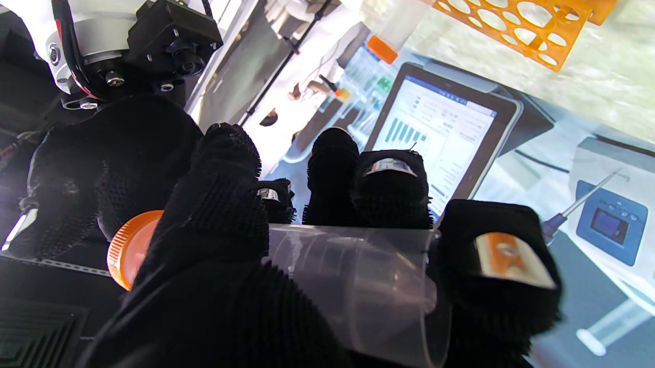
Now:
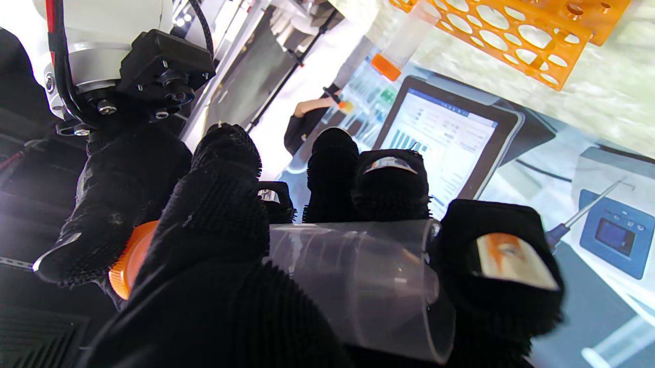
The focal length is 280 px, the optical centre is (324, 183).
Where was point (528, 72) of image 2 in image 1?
[527, 53]
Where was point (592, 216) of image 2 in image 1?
[588, 206]
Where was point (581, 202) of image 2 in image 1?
[578, 193]
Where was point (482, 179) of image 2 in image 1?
[481, 169]
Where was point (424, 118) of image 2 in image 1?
[423, 107]
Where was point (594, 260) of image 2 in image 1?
[589, 248]
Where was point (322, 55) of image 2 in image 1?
[318, 43]
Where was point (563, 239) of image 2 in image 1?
[560, 228]
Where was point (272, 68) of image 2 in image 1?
[267, 56]
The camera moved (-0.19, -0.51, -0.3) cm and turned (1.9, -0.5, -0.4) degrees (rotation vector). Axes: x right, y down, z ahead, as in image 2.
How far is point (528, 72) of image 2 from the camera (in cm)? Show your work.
In image 1: (527, 53)
Lens distortion: small
With the camera's turn undone = (527, 53) rotated by (-1.9, 0.5, 0.4) degrees = (529, 65)
Disparity in y = 65 - 72 = -7 px, too small to triangulate
Depth by eye ~ 25.0 cm
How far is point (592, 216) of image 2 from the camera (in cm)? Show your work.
In image 1: (588, 206)
Lens distortion: small
With the camera's turn undone = (588, 206) rotated by (-1.9, 0.5, 0.4) degrees = (593, 217)
Disparity in x = 593 - 592 = 1 px, too small to triangulate
Depth by eye ~ 48.8 cm
